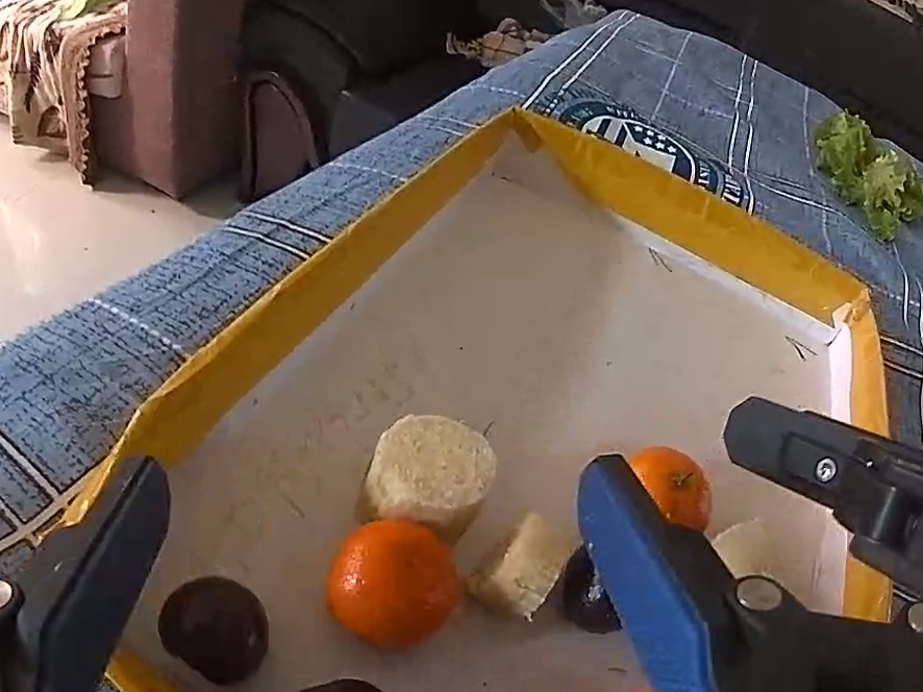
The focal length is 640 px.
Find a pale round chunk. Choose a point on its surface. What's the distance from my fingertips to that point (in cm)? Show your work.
Where the fingertips would meet: at (373, 456), depth ~ 13.1 cm
Pale round chunk: at (428, 475), depth ~ 17.3 cm
Ahead = object depth - fingertip depth = 17.3 - 13.1 = 4.2 cm
Right of the fingertips ~ 1.5 cm
Down from the fingertips ~ 1.7 cm
Distance = sqrt(ahead**2 + right**2 + down**2) = sqrt(4.2**2 + 1.5**2 + 1.7**2) = 4.8 cm
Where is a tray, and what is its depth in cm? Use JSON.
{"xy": [692, 204], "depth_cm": 31.2}
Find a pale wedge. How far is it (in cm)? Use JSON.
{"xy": [520, 566], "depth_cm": 16.0}
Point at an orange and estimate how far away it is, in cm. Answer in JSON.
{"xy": [392, 585], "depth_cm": 14.9}
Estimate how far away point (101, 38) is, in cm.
133.0
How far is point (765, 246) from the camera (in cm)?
29.6
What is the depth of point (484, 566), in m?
0.17
